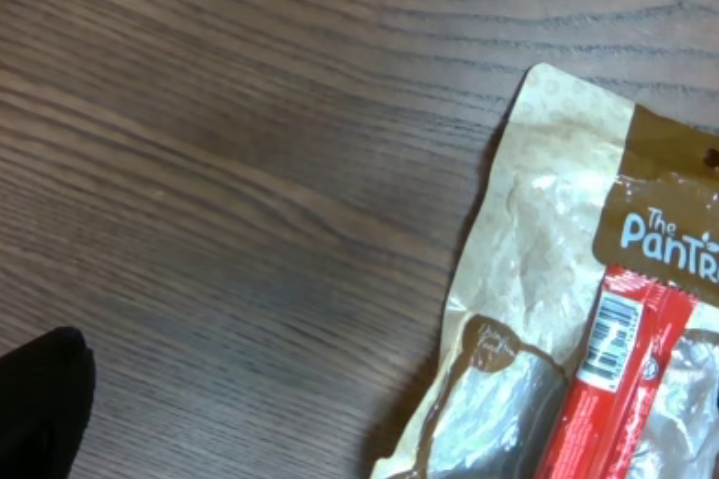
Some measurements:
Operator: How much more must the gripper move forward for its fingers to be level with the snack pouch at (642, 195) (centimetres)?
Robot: 11.9
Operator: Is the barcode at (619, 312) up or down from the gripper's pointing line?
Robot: down
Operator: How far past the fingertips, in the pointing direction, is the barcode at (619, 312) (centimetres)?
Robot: 9.3
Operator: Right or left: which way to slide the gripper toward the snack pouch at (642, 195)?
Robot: right
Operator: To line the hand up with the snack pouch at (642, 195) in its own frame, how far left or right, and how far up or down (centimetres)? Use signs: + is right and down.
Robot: 9.1, 3.9
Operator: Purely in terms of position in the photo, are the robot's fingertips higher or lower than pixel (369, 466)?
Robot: higher
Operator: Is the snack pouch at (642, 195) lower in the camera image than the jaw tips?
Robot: no
